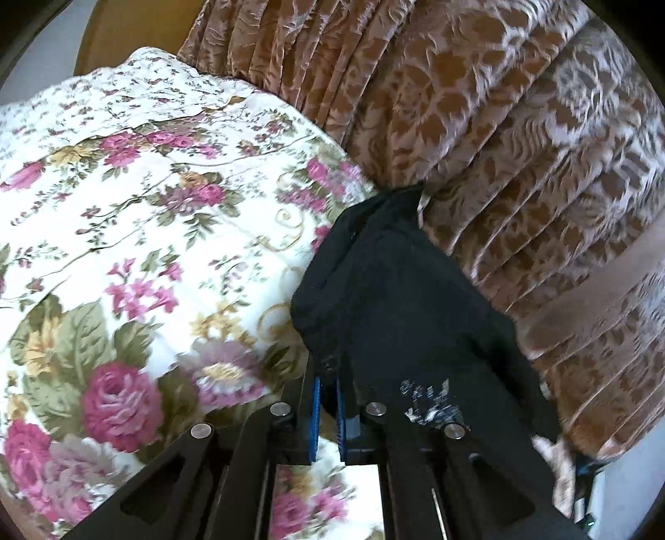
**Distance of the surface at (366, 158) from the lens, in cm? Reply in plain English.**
The camera is separated from the surface at (366, 158) by 42.6 cm.

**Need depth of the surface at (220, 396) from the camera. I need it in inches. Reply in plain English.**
From where the picture was taken, the surface at (220, 396) is about 5.6 in away.

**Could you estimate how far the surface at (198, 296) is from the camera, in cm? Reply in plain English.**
The camera sees the surface at (198, 296) at a depth of 17.3 cm.

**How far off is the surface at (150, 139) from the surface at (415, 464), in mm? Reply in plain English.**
Measured point to point, the surface at (415, 464) and the surface at (150, 139) are 353 mm apart.

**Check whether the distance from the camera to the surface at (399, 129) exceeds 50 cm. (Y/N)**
N

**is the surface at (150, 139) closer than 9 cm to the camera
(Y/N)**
N

